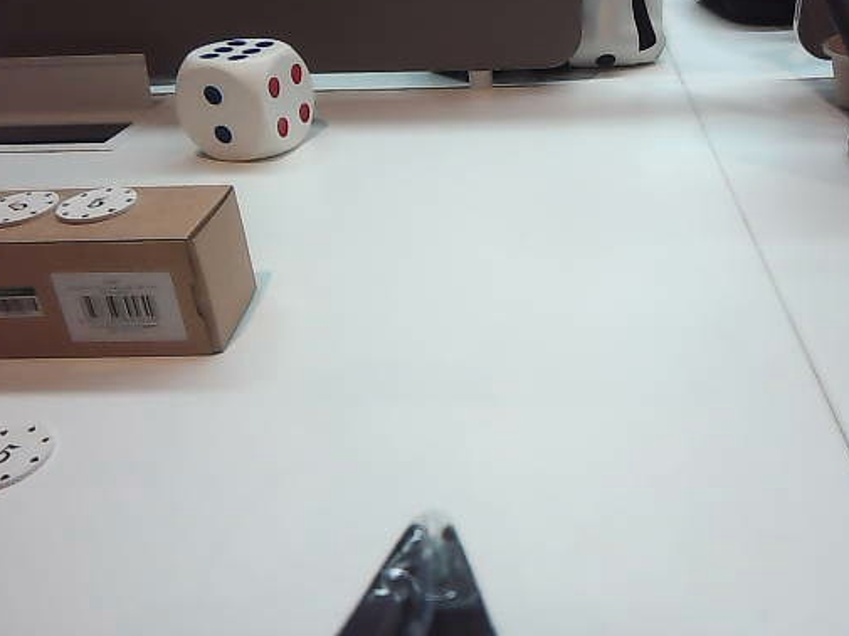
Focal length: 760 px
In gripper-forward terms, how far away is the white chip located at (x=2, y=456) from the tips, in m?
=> 0.163 m
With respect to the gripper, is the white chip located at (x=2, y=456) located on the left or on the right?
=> Left
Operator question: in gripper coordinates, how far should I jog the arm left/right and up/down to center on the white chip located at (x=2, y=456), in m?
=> Left: 0.209 m and down: 0.173 m
